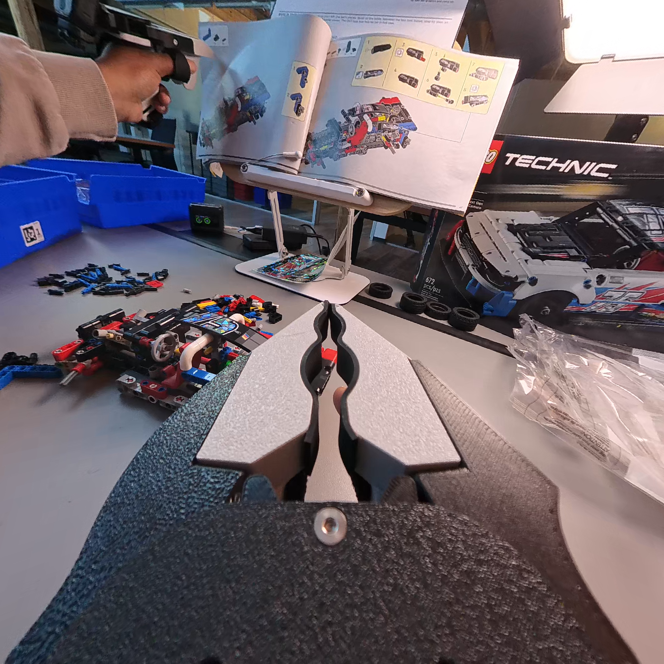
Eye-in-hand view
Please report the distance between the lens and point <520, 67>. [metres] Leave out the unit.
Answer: 0.417
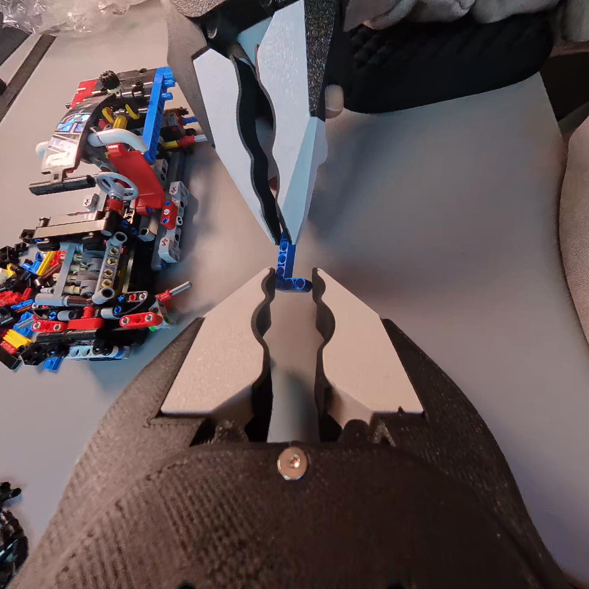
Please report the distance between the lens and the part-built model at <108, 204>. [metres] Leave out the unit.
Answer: 0.160
